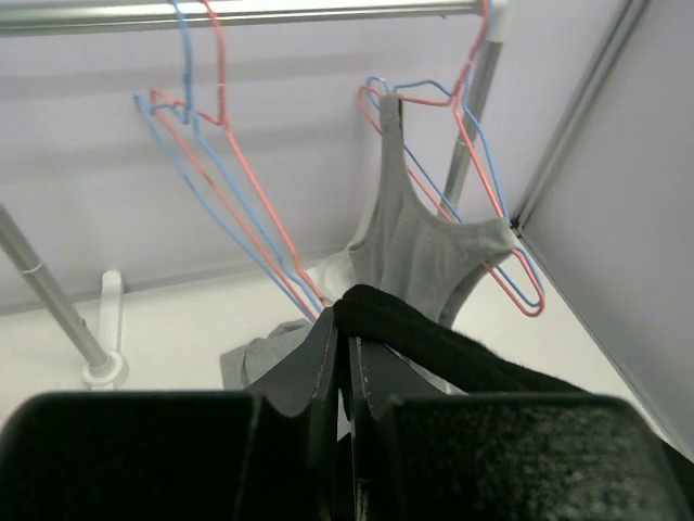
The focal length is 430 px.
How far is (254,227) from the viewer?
2.430ft

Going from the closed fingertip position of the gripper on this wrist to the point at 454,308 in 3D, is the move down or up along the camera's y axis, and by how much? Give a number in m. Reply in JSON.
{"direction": "down", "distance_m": 0.034}

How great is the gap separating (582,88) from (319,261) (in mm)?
553

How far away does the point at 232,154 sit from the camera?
62.9 centimetres

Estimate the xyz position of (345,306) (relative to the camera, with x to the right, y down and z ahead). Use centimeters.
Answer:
(-0.1, 1.2, 13.0)

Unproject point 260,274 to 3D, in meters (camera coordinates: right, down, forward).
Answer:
(-0.163, 0.012, 0.782)

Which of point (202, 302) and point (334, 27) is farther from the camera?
point (202, 302)

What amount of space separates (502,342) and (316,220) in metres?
0.392

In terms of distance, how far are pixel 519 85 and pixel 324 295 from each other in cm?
47.6

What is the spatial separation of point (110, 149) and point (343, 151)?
1.095 feet

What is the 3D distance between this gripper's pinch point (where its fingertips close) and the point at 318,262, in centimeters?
67.0

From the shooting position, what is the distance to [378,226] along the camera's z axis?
62.7 centimetres

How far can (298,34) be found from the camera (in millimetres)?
529

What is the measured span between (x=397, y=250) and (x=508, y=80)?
0.345 meters

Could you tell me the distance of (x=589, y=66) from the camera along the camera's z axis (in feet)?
2.291

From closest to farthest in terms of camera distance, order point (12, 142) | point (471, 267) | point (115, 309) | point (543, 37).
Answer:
point (471, 267) < point (12, 142) < point (543, 37) < point (115, 309)

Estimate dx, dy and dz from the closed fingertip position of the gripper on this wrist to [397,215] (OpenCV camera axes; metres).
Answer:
(0.066, -0.087, 0.427)

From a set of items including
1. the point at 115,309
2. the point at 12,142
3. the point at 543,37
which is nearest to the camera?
the point at 12,142

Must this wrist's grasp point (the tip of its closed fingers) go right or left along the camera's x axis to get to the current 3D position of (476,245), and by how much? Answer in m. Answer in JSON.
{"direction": "right", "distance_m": 0.130}

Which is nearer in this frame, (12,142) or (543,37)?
(12,142)

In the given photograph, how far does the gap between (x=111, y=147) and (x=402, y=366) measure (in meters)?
0.605

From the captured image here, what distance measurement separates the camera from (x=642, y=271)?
0.695 metres

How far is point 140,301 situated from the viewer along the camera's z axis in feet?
2.377

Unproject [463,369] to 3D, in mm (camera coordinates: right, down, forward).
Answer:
(31, 28, 115)

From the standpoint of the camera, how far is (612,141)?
0.706 m

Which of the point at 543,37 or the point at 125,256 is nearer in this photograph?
the point at 543,37

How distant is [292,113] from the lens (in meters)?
0.607
